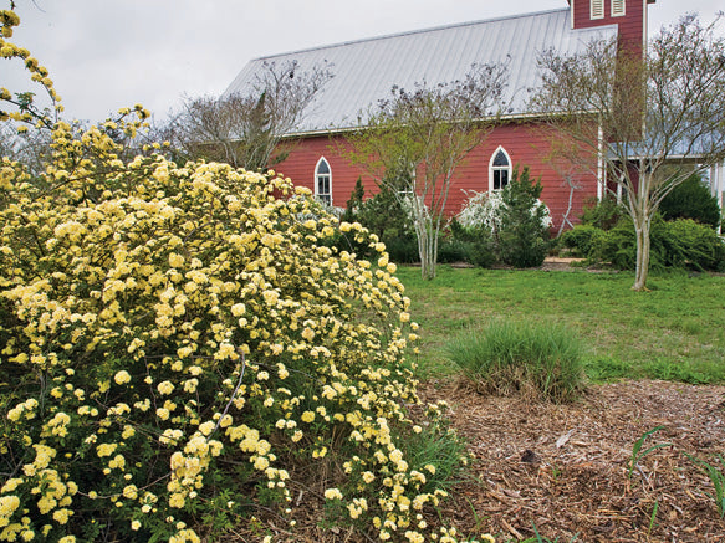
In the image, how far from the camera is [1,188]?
3010 mm

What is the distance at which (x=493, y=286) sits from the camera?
31.2ft

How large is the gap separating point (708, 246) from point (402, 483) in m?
10.8

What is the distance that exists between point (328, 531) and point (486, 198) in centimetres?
1537

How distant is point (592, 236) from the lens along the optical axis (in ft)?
39.9

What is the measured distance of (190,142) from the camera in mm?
15655

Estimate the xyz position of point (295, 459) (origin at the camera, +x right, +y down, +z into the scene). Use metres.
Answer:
(-0.34, 0.94, 2.71)

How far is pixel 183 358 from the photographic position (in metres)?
2.41

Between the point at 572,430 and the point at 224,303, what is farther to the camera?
the point at 572,430

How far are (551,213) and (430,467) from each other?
1610 cm

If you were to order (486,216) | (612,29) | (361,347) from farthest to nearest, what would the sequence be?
1. (612,29)
2. (486,216)
3. (361,347)

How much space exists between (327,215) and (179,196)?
0.84 metres

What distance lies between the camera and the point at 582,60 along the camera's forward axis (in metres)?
9.07

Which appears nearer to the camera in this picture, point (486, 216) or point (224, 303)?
point (224, 303)

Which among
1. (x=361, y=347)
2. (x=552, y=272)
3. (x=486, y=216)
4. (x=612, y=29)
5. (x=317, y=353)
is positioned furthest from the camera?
(x=612, y=29)

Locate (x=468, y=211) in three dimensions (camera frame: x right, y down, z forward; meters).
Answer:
(3.28, -1.85, 16.56)

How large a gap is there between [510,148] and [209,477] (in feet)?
55.9

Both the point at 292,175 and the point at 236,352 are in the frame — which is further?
the point at 292,175

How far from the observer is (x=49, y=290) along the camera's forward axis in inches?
95.8

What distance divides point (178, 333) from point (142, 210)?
61 centimetres

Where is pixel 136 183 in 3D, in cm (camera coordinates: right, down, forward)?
(-137, -53, 327)

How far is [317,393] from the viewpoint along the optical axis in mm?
2840

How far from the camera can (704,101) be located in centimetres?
774
